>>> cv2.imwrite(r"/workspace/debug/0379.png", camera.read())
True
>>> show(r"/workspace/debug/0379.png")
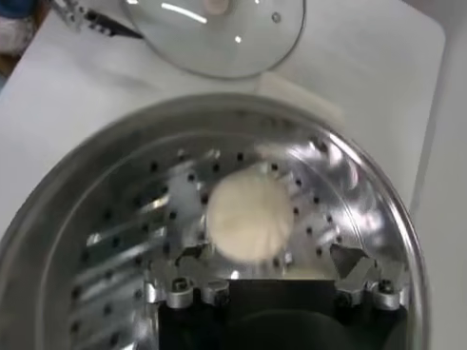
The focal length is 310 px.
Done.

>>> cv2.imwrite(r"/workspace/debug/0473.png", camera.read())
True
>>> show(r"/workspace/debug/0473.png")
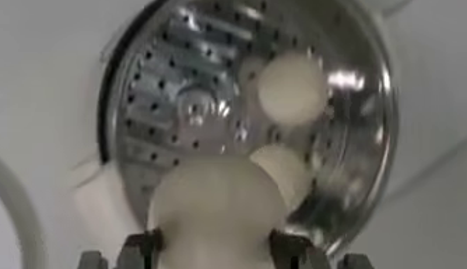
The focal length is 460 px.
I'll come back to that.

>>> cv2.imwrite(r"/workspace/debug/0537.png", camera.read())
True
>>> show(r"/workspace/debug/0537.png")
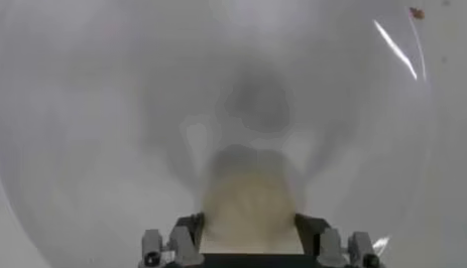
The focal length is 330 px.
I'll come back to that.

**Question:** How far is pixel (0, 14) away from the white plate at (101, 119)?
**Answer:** 97 mm

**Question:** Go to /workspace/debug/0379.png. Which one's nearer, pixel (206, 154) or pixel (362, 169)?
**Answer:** pixel (362, 169)

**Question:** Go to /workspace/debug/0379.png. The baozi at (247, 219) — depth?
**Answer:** 252 mm

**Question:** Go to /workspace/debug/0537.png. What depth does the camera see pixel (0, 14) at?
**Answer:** 228 mm

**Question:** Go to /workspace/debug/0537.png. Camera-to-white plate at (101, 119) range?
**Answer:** 235 mm

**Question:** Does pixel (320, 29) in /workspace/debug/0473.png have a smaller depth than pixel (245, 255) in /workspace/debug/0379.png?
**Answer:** no

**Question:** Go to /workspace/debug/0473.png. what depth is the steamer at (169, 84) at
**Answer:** 445 mm

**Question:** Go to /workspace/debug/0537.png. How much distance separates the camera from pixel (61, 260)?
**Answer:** 227 mm

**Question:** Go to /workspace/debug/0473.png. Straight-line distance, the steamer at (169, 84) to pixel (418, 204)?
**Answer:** 492 mm

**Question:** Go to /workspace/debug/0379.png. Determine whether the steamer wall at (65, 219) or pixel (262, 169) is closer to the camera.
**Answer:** the steamer wall at (65, 219)

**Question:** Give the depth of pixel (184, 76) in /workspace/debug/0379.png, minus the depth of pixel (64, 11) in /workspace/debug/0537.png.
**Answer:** 227 mm

